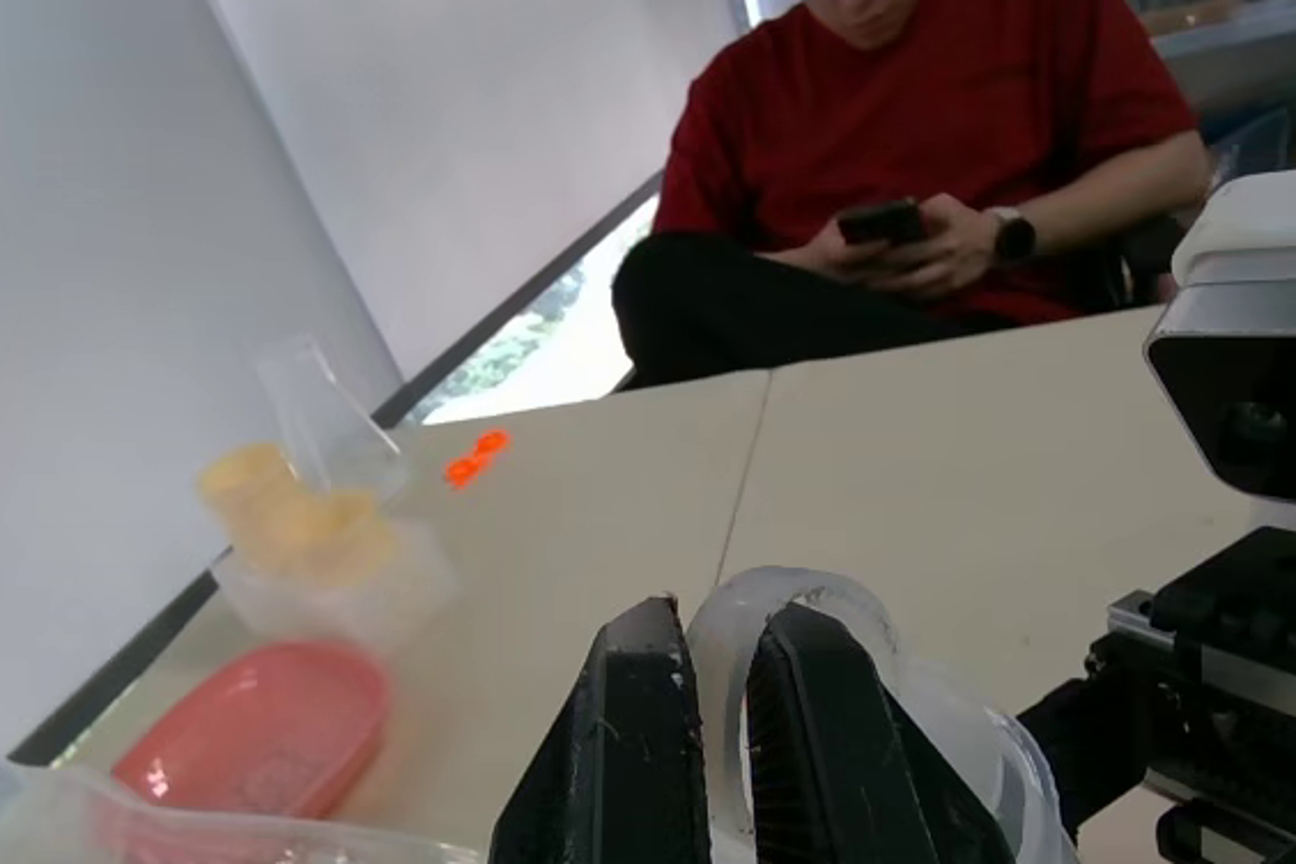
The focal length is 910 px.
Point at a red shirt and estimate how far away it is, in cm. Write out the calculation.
Position in the image: (915, 113)
Edge pixels: (674, 150), (1157, 59)
Size in the image = √((1157 - 674)² + (150 - 59)²) = 491 px
Actual size ≈ 53.1 cm
Depth = focal length × actual size / size in the image = 910 × 53.1 / 491 = 98.4 cm
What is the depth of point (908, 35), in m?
0.97
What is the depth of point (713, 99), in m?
1.08
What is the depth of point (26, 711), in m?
0.65
